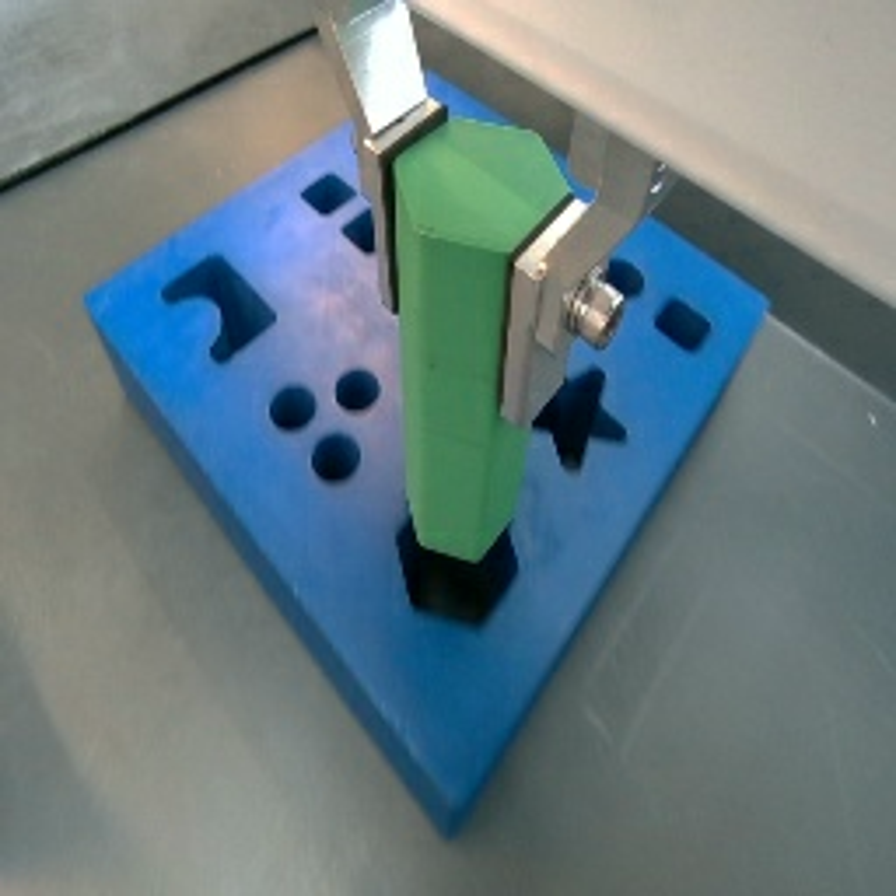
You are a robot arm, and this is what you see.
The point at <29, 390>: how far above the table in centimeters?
0.0
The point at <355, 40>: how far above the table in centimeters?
16.3
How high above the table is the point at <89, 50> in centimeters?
3.1
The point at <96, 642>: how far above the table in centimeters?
0.0
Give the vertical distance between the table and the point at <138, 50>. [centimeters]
2.5
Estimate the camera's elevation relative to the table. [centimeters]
21.9
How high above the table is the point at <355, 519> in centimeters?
4.9
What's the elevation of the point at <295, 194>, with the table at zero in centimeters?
4.9
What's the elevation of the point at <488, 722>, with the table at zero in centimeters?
4.8
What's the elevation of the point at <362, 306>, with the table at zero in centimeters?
4.9
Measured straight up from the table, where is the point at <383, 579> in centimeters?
4.8
